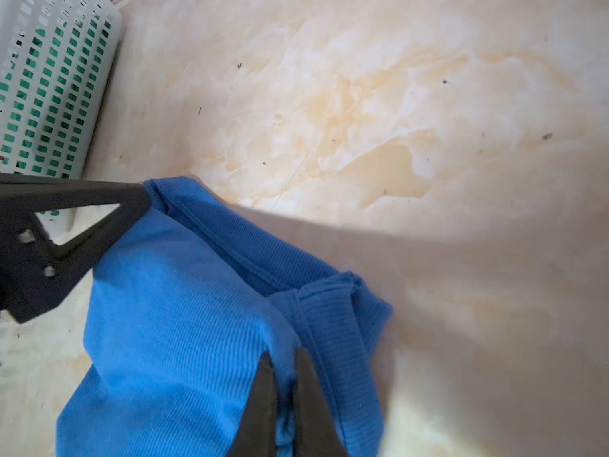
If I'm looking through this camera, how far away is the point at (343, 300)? about 0.11 metres
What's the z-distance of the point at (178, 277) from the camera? about 0.13 metres
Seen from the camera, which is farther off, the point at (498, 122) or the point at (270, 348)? the point at (498, 122)
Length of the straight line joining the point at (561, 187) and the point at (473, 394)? about 0.08 metres
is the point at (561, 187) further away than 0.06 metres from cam yes
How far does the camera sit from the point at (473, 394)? about 0.11 metres
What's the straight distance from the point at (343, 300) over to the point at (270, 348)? about 0.04 metres
